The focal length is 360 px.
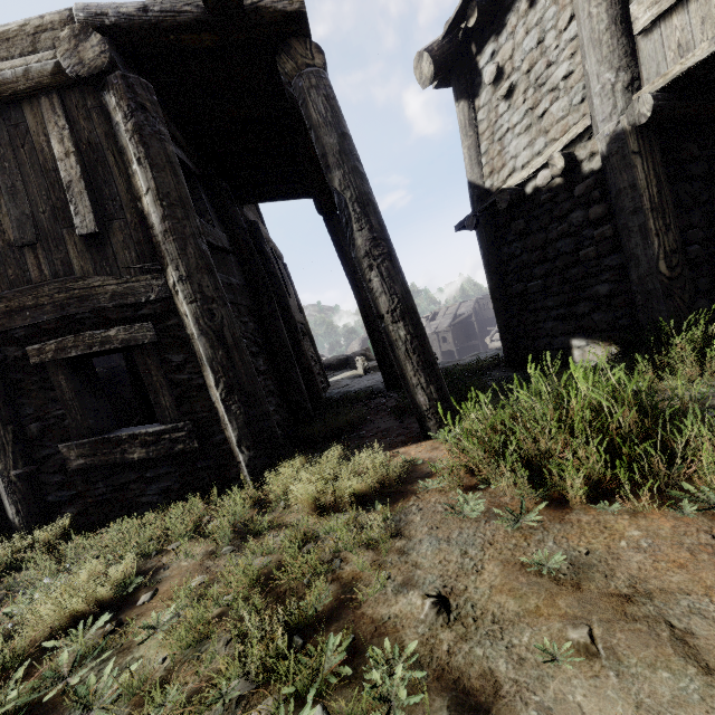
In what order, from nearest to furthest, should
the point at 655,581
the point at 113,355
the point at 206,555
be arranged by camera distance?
the point at 655,581
the point at 206,555
the point at 113,355

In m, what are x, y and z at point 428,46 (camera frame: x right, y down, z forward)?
(1.24, -5.45, 6.26)

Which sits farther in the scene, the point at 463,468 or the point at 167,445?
the point at 167,445

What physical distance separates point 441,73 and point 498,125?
5.05 feet

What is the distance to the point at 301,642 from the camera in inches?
61.6

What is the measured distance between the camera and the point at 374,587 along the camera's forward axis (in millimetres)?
1754

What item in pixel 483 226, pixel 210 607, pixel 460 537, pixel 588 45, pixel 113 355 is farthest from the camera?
pixel 113 355

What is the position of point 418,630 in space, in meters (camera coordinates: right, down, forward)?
(0.25, 1.14, 1.49)

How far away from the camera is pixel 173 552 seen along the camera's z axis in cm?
266

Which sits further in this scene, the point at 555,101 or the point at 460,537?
the point at 555,101

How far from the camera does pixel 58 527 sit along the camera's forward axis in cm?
371

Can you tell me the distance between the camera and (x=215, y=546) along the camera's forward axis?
8.93 feet

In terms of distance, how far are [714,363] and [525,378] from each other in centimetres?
214

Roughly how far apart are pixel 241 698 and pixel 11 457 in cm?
402

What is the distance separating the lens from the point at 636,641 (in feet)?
3.97

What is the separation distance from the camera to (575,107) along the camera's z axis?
4734mm

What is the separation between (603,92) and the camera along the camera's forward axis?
4250mm

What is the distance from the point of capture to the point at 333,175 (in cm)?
383

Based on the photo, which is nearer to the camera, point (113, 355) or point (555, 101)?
point (555, 101)

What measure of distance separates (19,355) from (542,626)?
5.22m

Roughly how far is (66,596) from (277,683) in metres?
1.84

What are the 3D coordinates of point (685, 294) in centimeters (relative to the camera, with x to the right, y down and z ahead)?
(373, -72, 407)

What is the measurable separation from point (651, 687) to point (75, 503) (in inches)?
191
